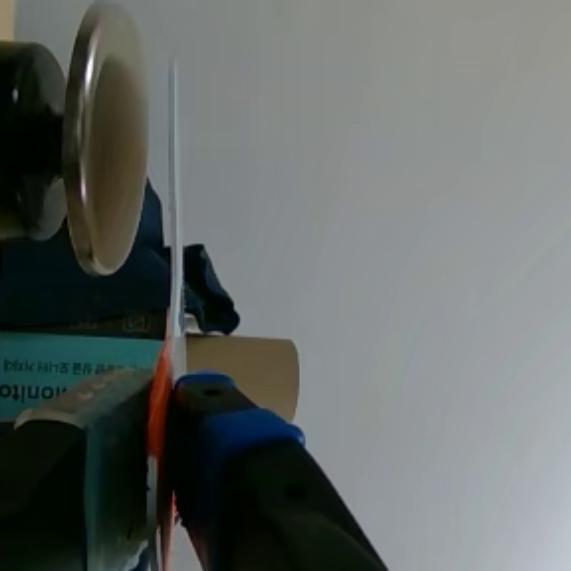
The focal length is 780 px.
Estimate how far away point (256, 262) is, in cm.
105.3
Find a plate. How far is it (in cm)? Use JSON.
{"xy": [106, 135], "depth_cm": 13.5}
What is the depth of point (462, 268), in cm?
104.0
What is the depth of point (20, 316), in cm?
56.6
